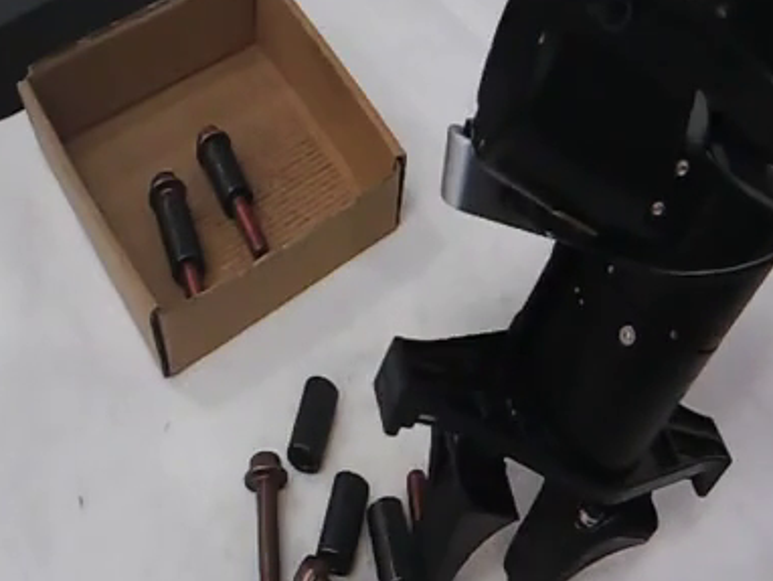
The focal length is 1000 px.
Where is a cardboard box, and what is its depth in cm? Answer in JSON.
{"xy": [373, 185], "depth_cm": 44.5}
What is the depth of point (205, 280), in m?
0.455
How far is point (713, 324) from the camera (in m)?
0.258
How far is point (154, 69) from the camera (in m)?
0.511
